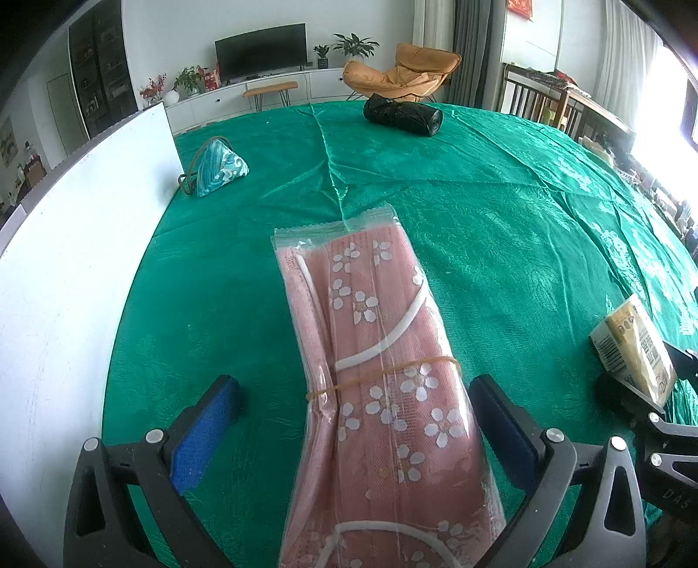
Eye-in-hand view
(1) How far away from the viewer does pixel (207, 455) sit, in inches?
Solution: approx. 2.8 inches
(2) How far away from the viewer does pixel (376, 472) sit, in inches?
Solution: approx. 2.7 inches
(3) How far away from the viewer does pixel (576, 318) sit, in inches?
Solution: approx. 5.0 inches
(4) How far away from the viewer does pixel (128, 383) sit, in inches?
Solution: approx. 4.2 inches
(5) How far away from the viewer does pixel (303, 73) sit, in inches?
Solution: approx. 70.9 inches
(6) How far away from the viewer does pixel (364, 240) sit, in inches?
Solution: approx. 4.5 inches
